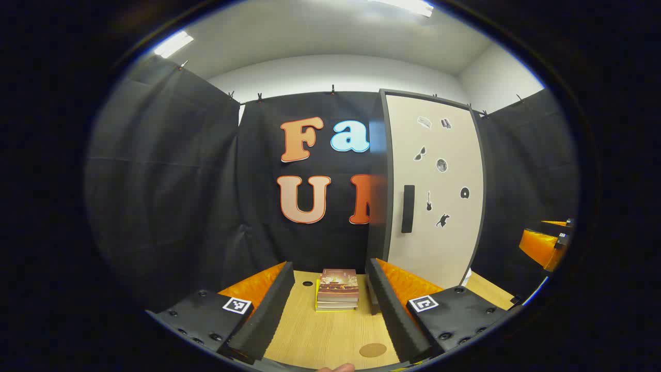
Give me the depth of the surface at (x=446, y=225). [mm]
395 mm
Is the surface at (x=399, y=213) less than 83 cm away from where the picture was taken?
Yep
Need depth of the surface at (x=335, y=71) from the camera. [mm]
983 mm
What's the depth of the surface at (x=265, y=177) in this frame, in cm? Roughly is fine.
97 cm
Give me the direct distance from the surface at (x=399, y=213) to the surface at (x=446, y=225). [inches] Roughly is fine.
6 in
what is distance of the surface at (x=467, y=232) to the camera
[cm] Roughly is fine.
39 cm
